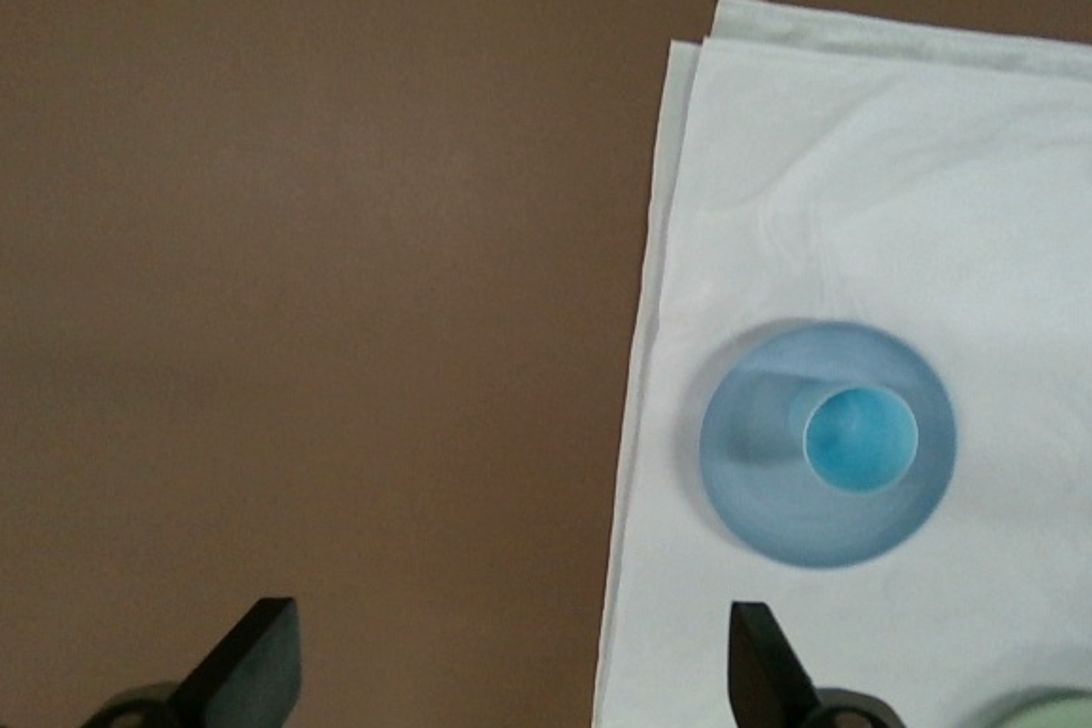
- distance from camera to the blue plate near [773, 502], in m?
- Roughly 0.585 m.
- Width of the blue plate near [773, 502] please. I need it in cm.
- Roughly 19.7 cm.
